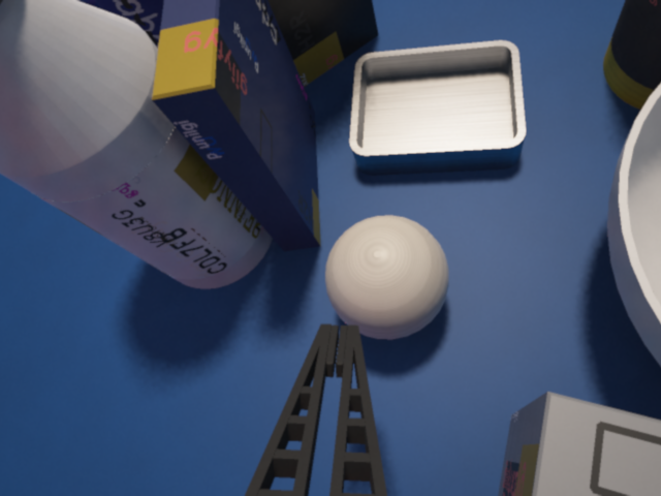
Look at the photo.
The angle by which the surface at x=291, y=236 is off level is 90 degrees.
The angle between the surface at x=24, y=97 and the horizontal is 58 degrees.
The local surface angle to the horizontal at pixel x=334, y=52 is 90 degrees.
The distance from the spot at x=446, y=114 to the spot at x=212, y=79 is 5.8 inches.
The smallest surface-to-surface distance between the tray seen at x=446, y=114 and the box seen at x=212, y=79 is 0.8 inches.
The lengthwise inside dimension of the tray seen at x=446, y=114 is 3.0 inches.
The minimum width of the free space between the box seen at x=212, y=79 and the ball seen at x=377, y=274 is 0.8 inches.
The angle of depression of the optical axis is 63 degrees.
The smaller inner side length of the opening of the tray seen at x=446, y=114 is 2.3 inches.
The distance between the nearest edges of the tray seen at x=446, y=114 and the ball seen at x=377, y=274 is 1.6 inches.
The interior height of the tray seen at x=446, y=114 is 0.6 inches.
